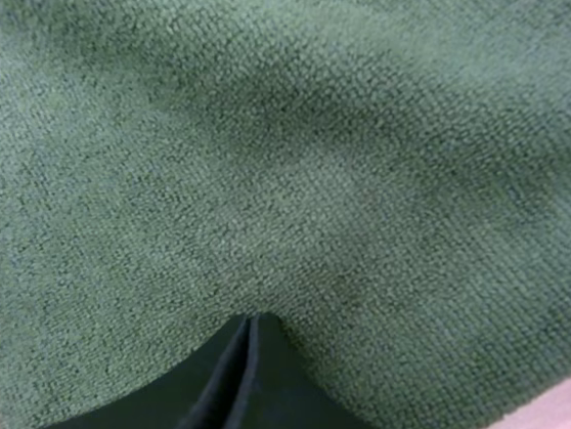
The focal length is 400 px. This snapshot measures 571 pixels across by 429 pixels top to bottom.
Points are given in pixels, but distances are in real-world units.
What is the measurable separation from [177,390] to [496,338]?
2.80 inches

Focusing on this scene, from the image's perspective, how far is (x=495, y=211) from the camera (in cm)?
9.6

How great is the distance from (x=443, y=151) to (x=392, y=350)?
0.051m

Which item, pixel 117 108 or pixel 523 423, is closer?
pixel 523 423

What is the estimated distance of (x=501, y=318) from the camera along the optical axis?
0.295ft

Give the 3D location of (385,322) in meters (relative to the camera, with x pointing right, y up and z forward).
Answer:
(0.025, -0.027, 0.099)

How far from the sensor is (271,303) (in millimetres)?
107

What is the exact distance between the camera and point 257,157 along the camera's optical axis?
0.368ft

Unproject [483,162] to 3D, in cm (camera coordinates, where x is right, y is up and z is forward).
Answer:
(4.7, 1.2, 9.3)

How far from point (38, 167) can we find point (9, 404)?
73 mm

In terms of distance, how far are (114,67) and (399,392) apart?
0.122 meters

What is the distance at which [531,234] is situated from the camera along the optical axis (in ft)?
0.303

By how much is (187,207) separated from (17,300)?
0.063 metres

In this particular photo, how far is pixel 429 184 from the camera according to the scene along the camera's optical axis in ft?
0.325

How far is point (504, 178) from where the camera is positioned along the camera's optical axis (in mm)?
92

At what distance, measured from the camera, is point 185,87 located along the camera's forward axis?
0.379 ft

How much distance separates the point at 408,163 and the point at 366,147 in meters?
0.011

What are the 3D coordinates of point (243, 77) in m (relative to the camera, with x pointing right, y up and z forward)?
(-0.011, 0.037, 0.107)

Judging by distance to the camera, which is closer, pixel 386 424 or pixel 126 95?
pixel 386 424

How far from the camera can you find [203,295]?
11.2 centimetres
